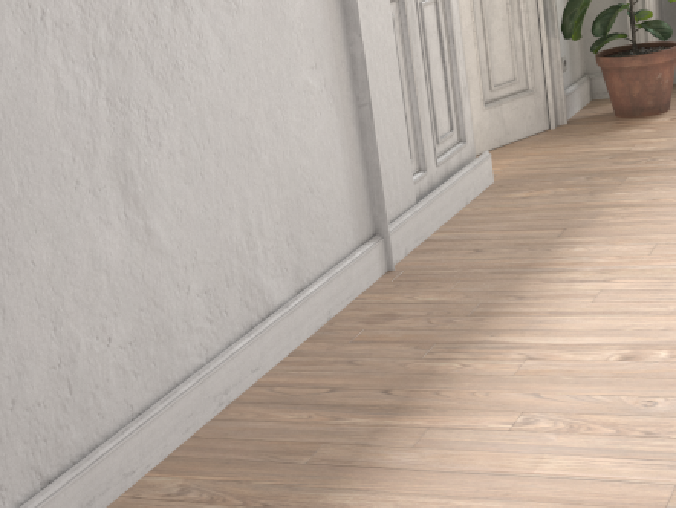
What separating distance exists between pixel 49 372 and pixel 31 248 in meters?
0.29

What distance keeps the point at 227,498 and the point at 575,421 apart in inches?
34.1

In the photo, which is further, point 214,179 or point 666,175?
point 666,175

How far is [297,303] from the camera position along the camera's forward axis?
418 cm

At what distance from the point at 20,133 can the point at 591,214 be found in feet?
8.91

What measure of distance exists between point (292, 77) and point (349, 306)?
783 millimetres

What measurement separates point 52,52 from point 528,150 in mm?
3646

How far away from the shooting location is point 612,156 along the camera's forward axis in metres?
6.04

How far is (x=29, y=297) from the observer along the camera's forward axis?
3.01 meters

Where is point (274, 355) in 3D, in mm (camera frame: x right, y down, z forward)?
(-189, 303, 4027)

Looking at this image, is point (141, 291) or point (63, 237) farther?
point (141, 291)

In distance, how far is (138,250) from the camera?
3.42 meters

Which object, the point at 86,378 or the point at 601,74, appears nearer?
the point at 86,378

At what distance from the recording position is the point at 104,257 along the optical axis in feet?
10.8

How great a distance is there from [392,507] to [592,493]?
430mm

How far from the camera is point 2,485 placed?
290 centimetres

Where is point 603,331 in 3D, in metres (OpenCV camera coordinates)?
(0.75, 0.22, 3.92)

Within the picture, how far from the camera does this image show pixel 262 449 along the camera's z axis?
343 centimetres

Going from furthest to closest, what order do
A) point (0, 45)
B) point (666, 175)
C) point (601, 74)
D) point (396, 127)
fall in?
point (601, 74) > point (666, 175) > point (396, 127) > point (0, 45)

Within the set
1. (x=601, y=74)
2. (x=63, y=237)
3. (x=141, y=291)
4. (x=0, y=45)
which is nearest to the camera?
(x=0, y=45)

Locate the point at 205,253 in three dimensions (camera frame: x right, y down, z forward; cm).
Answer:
(-37, 0, 373)

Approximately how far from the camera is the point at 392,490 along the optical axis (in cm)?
309

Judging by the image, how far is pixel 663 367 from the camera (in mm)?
3591
